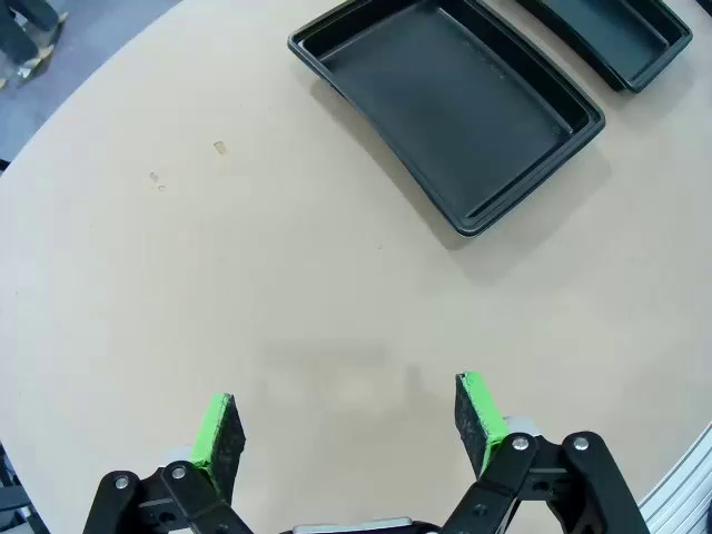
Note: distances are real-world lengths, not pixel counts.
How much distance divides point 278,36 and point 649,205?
31.8 cm

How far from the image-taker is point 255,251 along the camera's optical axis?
261 mm

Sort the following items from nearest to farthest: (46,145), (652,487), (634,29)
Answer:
1. (652,487)
2. (634,29)
3. (46,145)

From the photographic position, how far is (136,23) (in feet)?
3.888

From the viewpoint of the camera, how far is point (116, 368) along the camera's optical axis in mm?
258

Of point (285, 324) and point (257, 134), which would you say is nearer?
point (285, 324)

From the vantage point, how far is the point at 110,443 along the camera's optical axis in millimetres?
250

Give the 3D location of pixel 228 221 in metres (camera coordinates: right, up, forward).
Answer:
(-0.086, 0.034, 0.265)

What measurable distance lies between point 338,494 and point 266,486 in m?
0.049

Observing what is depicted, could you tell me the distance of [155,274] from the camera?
265 mm

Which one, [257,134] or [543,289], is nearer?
[543,289]

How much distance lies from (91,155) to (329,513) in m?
0.339

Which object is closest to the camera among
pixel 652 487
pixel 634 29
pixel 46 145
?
pixel 652 487

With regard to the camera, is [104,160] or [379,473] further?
[104,160]

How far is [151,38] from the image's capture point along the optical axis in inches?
11.83

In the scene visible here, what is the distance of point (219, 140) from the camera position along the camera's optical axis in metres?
0.275

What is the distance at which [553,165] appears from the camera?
8.81 inches

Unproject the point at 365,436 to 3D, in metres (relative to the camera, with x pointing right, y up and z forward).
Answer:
(0.007, -0.103, 0.238)

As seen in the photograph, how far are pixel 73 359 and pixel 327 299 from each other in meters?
0.214

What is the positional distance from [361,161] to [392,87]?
0.063 metres

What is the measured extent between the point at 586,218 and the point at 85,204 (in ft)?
1.269

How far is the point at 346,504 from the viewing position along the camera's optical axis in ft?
0.762

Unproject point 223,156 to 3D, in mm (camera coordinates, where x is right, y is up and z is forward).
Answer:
(-95, 84, 273)
